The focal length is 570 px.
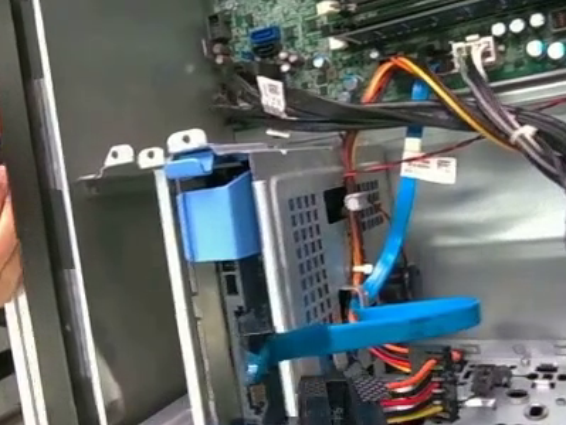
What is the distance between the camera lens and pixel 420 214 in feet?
1.07

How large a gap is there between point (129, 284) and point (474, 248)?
0.19m

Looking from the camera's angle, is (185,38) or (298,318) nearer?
(298,318)

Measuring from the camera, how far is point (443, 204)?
0.32m

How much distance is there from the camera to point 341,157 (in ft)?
0.88

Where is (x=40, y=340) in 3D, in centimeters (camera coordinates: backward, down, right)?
(-23.4, 5.2, -9.8)

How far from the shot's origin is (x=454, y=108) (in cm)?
23.9

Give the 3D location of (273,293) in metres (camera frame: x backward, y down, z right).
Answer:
(-0.207, 0.029, -0.003)

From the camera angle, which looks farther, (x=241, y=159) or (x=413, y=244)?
(x=413, y=244)

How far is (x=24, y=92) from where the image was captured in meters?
0.22

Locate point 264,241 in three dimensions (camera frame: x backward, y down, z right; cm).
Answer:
(-20.6, 1.0, -0.6)

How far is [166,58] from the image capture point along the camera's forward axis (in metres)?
0.31

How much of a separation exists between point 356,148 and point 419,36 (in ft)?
0.22

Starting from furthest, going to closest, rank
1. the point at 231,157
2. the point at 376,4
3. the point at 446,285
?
the point at 446,285, the point at 376,4, the point at 231,157

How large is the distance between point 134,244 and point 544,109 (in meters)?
0.21

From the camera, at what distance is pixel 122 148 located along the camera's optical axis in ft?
0.72

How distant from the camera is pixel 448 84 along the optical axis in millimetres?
268

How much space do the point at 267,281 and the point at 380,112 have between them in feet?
0.31

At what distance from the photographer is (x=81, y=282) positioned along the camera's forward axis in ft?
0.75

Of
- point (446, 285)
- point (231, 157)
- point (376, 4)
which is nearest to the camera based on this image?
point (231, 157)

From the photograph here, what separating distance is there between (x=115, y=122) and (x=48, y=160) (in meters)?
0.04

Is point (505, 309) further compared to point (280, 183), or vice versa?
point (505, 309)

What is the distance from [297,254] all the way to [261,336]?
35 mm
